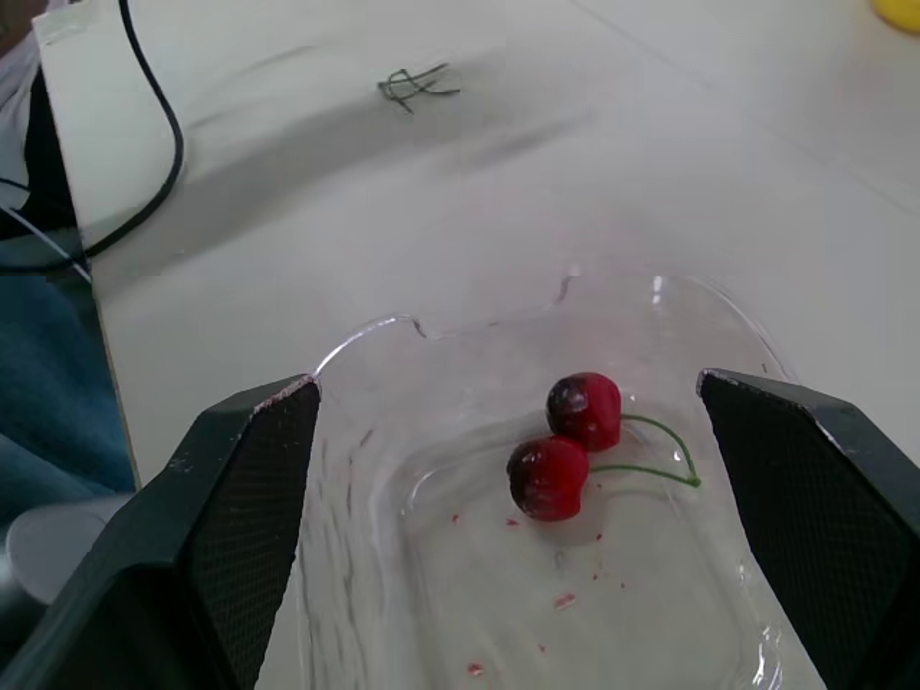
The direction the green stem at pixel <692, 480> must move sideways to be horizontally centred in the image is left.
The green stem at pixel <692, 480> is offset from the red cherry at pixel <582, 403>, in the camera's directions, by 1.6 inches right, 1.2 inches down and 0.1 inches back.
